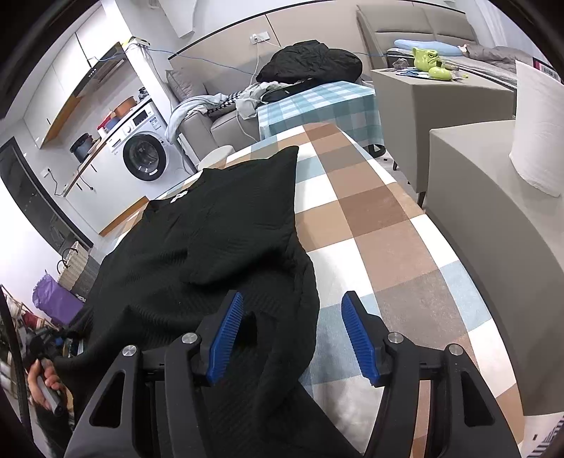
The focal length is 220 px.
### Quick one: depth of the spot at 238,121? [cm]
approx. 139.6 cm

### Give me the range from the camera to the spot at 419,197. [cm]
approx. 69.9 cm

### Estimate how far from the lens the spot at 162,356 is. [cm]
approx. 6.7 cm

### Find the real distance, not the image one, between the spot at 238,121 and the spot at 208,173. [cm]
approx. 120.6 cm

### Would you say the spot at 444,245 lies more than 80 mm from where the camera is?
yes

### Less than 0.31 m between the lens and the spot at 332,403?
yes

